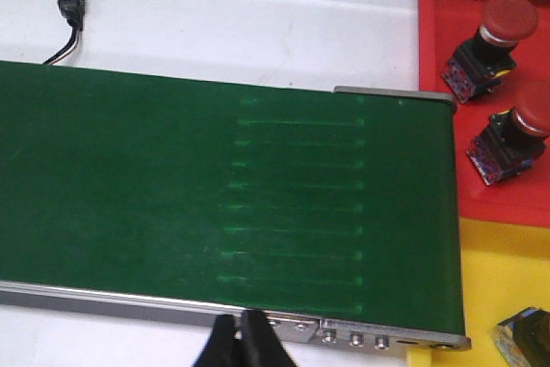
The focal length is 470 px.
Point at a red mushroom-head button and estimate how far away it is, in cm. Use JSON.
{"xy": [534, 95], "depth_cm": 29.6}
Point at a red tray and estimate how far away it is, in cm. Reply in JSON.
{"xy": [518, 201], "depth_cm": 34.9}
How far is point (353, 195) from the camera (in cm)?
28.2
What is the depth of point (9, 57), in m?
0.41
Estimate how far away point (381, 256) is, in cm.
26.7
